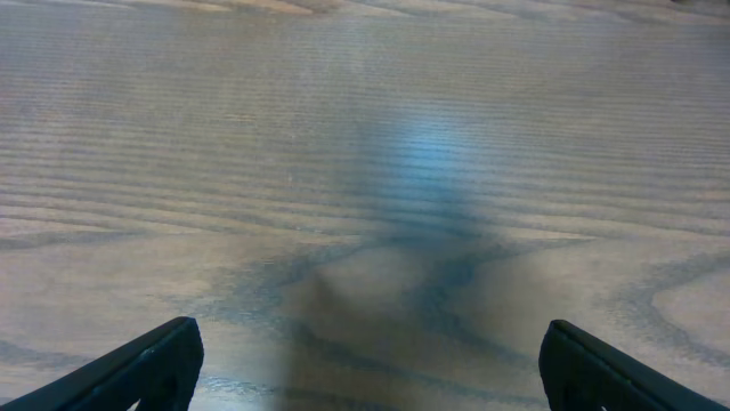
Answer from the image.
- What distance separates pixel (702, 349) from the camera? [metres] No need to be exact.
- It's 0.18 m away.
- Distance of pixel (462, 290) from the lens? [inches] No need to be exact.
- Its depth is about 8 in.
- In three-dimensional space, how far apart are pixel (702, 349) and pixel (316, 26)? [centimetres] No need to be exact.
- Just about 30 cm.
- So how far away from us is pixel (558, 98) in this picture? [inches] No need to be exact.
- About 10 in.
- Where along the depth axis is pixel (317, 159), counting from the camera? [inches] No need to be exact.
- About 9 in.
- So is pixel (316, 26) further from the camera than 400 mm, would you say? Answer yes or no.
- no
